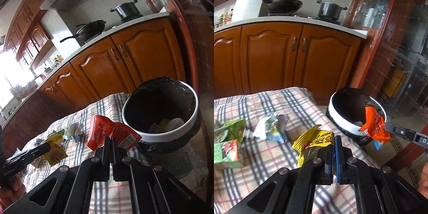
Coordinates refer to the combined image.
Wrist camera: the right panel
What's the distance from my viewpoint to the spot at (277, 138)?
[A] 150 mm
[B] 68 mm
[C] 101 mm
[D] 224 mm
D
What's the distance from my viewpoint to the plaid cloth located at (261, 166)?
[A] 179 mm
[B] 107 mm
A
What's the distance from my viewpoint to the crumpled white-blue wrapper located at (270, 127)?
[A] 463 mm
[B] 97 mm
[C] 212 mm
[D] 44 mm
C
